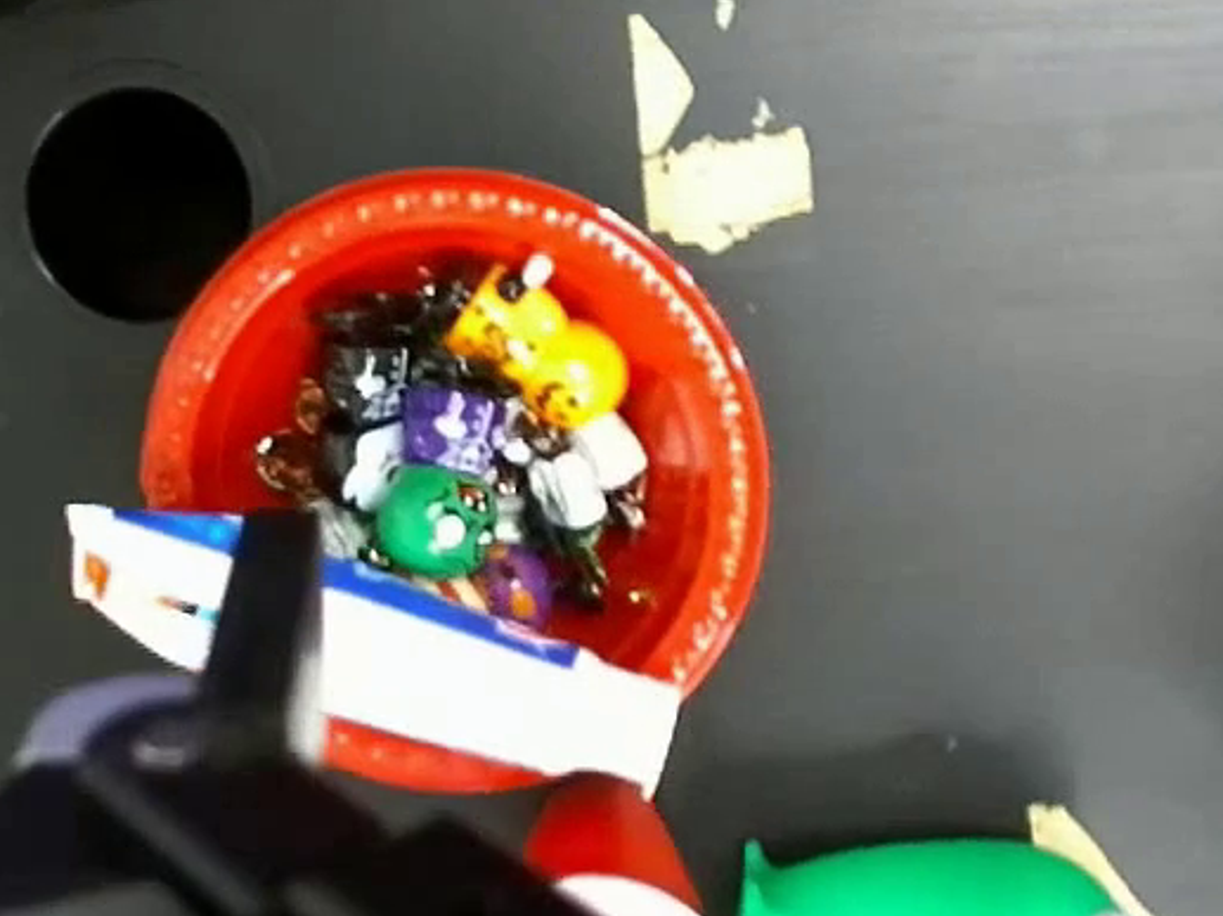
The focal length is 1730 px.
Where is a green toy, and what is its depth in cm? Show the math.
Location: (914, 898)
Endpoints: (738, 905), (1107, 897)
Size in pixels = sqrt((1107 - 738)^2 + (905 - 897)^2) = 369 px
Physical size ≈ 10.3 cm
Distance = focal length * physical size / size in pixels = 1730 * 10.3 / 369 = 48.3 cm
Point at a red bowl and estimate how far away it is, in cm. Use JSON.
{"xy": [453, 216], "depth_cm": 47.6}
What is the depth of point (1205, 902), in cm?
53.3
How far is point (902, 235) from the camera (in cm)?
51.8
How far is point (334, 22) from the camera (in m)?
0.53
